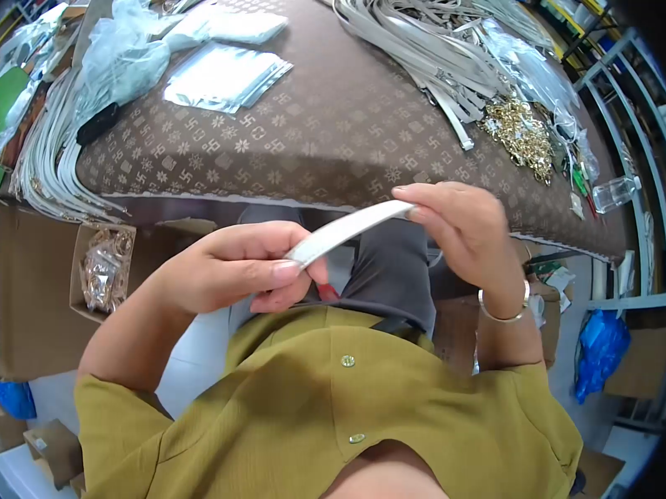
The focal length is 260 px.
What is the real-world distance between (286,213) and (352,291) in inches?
7.73

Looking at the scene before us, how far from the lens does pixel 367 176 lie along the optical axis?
0.343 meters

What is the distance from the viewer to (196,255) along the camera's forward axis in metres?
0.143

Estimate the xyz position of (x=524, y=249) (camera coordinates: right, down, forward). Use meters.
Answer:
(0.767, -0.006, 0.810)

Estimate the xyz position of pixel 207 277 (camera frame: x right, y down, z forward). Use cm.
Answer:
(-7.3, 1.6, 13.7)

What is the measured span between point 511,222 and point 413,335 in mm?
276

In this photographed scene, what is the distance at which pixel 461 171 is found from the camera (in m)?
0.351

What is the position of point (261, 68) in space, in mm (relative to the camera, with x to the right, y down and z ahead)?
(-114, -309, 342)

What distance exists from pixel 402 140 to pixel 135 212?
1.863 m

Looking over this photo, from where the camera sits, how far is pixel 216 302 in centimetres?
14.6

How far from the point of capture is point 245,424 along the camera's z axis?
0.157 m

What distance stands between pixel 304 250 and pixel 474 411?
20.5cm

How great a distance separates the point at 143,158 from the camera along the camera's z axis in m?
0.301

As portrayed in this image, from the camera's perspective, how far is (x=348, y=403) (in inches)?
7.93

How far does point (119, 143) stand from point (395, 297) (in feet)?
1.859

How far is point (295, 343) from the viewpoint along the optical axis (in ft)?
0.834

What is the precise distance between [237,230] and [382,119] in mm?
303

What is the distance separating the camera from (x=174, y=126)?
313mm
